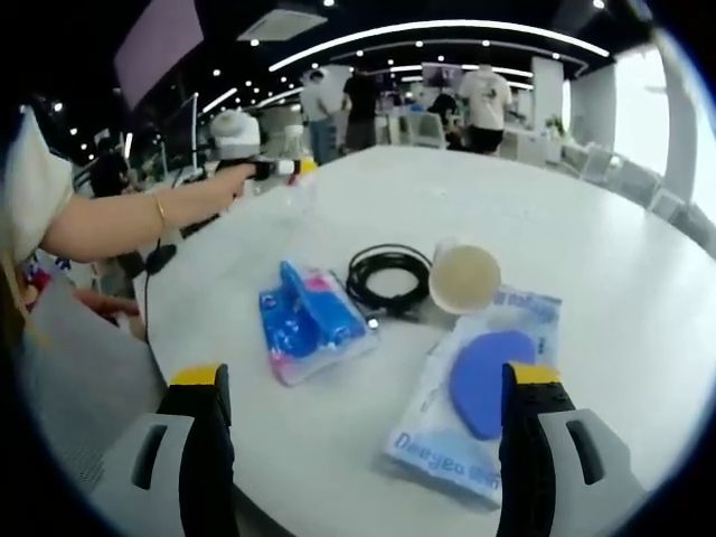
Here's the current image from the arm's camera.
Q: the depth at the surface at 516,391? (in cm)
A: 7.2 centimeters, roughly.
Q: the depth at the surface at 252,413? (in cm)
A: 16.4 centimeters, roughly.
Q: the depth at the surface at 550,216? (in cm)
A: 39.0 centimeters, roughly.
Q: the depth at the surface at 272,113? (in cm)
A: 399.6 centimeters, roughly.
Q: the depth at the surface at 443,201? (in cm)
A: 46.7 centimeters, roughly.
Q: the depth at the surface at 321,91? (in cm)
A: 275.8 centimeters, roughly.
